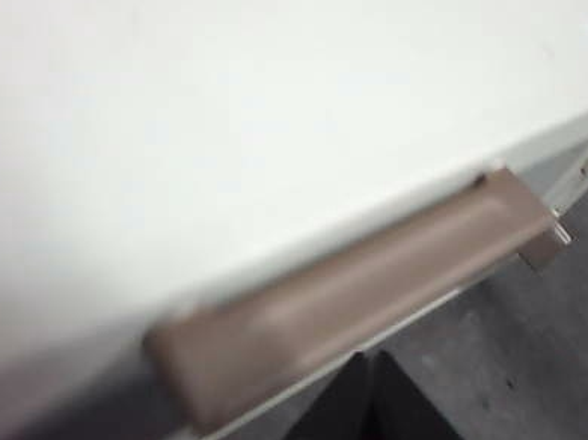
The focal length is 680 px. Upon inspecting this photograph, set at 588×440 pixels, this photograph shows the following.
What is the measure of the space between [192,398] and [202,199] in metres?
0.047

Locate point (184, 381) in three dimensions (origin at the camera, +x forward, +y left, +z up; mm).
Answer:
(159, 24, -36)

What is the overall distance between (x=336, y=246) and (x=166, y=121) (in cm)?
5.5

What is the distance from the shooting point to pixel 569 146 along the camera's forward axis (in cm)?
26.5

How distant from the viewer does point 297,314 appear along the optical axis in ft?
0.570

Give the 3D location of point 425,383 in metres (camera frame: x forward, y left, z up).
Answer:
(0.396, -0.077, -0.096)

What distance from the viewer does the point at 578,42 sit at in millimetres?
262

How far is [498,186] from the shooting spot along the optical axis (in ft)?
0.727

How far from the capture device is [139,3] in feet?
0.666

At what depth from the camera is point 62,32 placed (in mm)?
189

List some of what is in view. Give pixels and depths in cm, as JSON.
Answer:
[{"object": "handle", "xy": [332, 296], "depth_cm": 17.9}]

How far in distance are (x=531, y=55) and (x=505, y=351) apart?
0.765 feet

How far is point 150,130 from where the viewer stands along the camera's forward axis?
0.178m

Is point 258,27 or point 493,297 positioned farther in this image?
point 493,297

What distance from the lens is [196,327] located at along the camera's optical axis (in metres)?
0.166

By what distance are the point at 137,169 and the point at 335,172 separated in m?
0.051

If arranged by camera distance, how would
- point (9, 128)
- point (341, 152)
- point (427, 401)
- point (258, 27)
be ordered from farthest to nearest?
point (258, 27), point (341, 152), point (9, 128), point (427, 401)

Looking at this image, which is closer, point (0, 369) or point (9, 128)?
point (0, 369)
